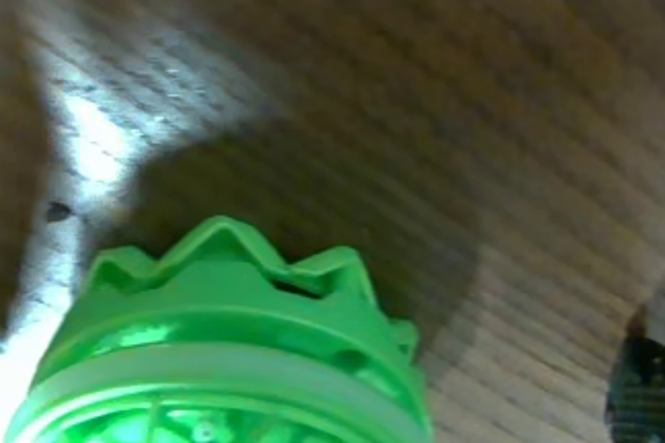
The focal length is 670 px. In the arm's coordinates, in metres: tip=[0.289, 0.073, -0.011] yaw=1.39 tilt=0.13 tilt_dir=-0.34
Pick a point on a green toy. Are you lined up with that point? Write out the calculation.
Green toy: pixel (222, 382)
Spot straight below the gripper: (275, 374)
Error right in the picture ≈ -0.005 m
Error up in the picture ≈ 0.021 m
Picture right, in the arm's axes = (cos(yaw), sin(yaw)) = (cos(1.39), sin(1.39)) = (0.180, 0.984)
Picture up, in the arm's axes = (-sin(yaw), cos(yaw)) = (-0.984, 0.180)
Move = error right × picture right + error up × picture up = -0.005 × (0.180, 0.984) + 0.021 × (-0.984, 0.180) = (-0.022, -0.001) m
New position = tip + move = (0.289, 0.073) + (-0.022, -0.001) = (0.267, 0.072) m
Length of the move = √((-0.022)² + (-0.001)²) = 0.022 m
Lined up (within 0.02 m)? 0.022 ≥ 0.02, so no
